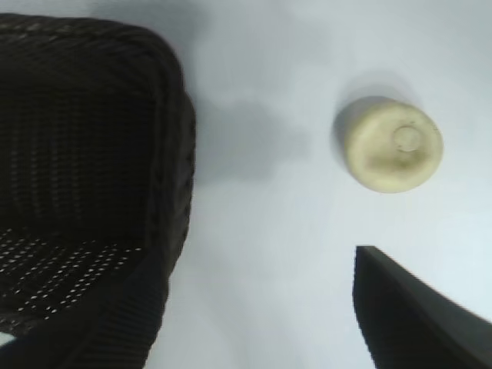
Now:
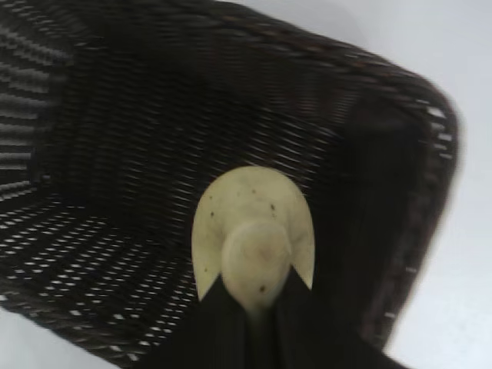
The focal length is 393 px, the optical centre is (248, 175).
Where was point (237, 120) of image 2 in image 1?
[72, 111]
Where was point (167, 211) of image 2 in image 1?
[41, 207]
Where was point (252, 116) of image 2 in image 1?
[82, 103]
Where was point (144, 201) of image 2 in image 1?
[21, 204]
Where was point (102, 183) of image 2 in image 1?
out of view
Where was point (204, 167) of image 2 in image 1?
[58, 159]
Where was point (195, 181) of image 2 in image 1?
[55, 174]
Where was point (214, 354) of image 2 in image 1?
on the gripper
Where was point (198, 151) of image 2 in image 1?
[49, 148]
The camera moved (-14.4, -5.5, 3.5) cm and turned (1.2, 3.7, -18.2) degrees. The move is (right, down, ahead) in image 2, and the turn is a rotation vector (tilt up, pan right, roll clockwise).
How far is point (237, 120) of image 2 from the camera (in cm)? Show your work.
Match in image 1: (72, 111)
Lens distortion: small
Corrected for the turn = (72, 111) rotated by (-1.2, -3.7, 18.2) degrees = (71, 60)
Disparity in x = 71 − 237 = -166 px
Pixels from centre = 71 − 248 = -177 px
Depth = (focal length × move right − pixels from centre × move ahead) / disparity = (393 × (-14.4) − (-177) × 3.5) / (-166) = (-5659.2 − (-619.5)) / (-166) = -5039.7 / (-166) = 30.4 cm
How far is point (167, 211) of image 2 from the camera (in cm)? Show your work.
Match in image 1: (41, 207)
Lens distortion: small
Corrected for the turn = (41, 207) rotated by (-1.2, -3.7, 18.2) degrees = (7, 144)
Disparity in x = 7 − 167 = -160 px
Pixels from centre = 7 − 248 = -241 px
Depth = (focal length × move right − pixels from centre × move ahead) / disparity = (393 × (-14.4) − (-241) × 3.5) / (-160) = (-5659.2 − (-843.5)) / (-160) = -4815.7 / (-160) = 30.1 cm
